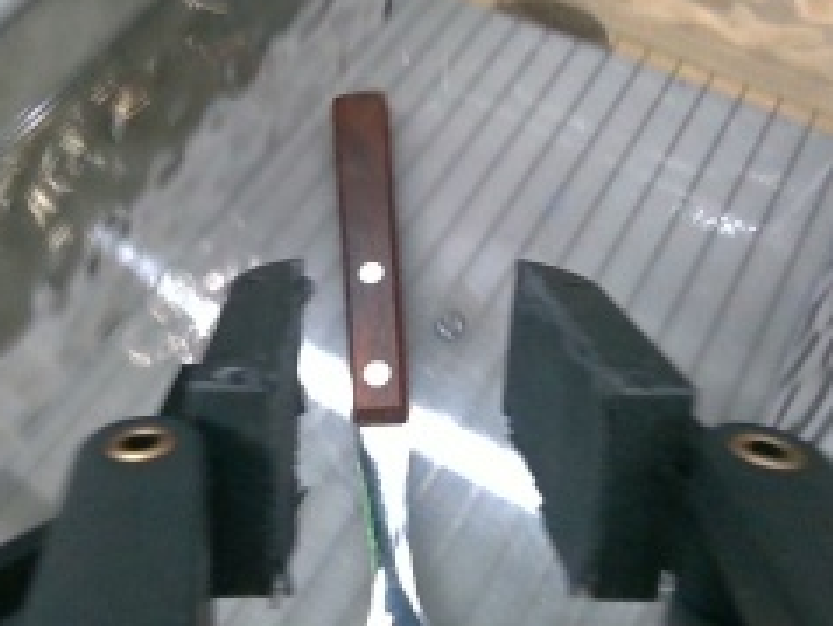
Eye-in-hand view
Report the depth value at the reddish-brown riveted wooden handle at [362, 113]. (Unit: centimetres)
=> approximately 22 centimetres
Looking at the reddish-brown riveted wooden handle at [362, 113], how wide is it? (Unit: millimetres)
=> approximately 14 millimetres
